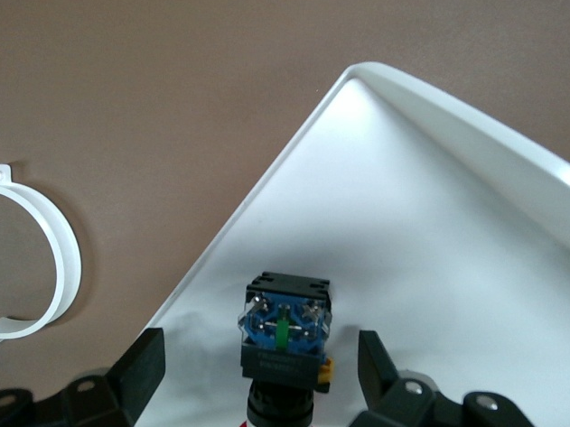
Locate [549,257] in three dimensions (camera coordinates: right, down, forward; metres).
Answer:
(0.120, 0.020, 0.156)

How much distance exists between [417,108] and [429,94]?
0.037 feet

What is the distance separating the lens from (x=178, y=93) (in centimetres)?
31.5

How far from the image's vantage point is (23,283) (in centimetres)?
37.3

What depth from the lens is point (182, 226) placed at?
33.2cm

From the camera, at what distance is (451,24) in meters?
0.27

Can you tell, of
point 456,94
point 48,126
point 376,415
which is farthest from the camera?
point 48,126

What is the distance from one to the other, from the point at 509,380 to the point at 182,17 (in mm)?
349

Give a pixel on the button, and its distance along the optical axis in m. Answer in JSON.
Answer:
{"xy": [284, 343], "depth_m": 0.141}

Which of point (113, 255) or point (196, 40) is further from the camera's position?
point (113, 255)

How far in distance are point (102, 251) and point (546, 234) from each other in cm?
36.1

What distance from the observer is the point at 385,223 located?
168 millimetres

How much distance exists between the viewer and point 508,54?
0.27 m

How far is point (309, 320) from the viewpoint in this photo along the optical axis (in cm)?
14.2

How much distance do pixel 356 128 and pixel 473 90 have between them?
168 mm

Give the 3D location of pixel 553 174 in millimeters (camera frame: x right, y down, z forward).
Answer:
(82, -12, 106)

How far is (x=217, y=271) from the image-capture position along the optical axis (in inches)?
7.13
